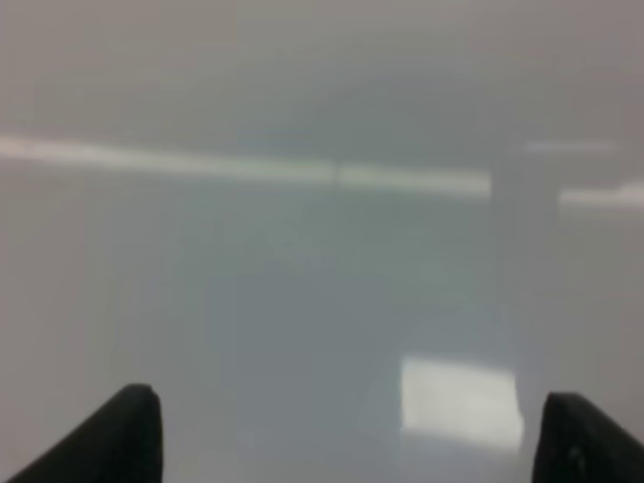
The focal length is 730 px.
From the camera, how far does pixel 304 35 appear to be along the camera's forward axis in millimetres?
342

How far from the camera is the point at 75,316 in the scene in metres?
0.356

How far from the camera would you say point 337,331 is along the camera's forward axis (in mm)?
323

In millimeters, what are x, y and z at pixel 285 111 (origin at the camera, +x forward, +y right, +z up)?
(340, -17, 61)

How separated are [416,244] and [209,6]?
0.153 meters

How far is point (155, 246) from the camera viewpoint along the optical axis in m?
0.349

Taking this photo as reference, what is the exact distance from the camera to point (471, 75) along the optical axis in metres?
0.321

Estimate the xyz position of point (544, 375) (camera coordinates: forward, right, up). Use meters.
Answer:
(0.301, 0.091, -0.055)

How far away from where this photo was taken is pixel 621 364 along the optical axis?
0.967ft

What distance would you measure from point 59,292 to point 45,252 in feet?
0.071

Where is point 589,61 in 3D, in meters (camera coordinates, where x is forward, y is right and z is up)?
(0.310, 0.111, 0.075)

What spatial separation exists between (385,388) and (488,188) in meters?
0.097

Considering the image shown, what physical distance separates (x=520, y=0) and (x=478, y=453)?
19.3 cm

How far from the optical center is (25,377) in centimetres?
35.9

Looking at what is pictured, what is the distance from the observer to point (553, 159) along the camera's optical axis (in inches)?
12.18

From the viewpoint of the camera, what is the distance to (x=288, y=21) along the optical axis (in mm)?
344

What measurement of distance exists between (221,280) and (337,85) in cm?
10.4

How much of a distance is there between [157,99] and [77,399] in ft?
0.492
